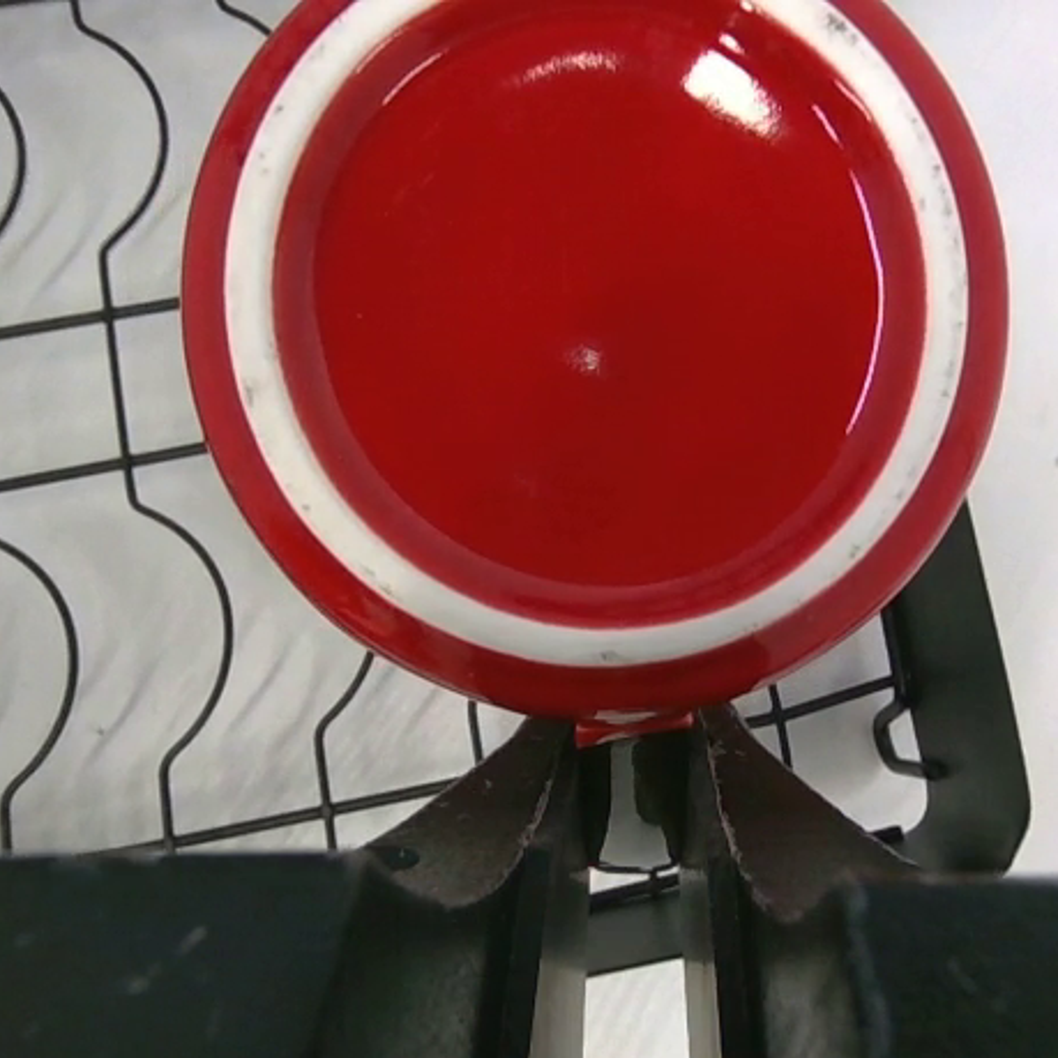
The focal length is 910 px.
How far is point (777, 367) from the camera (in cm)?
9.3
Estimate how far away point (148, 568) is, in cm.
21.2
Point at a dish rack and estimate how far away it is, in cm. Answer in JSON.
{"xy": [137, 690], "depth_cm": 21.5}
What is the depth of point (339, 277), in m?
0.088
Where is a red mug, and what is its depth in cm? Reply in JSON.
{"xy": [598, 305], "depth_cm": 9.3}
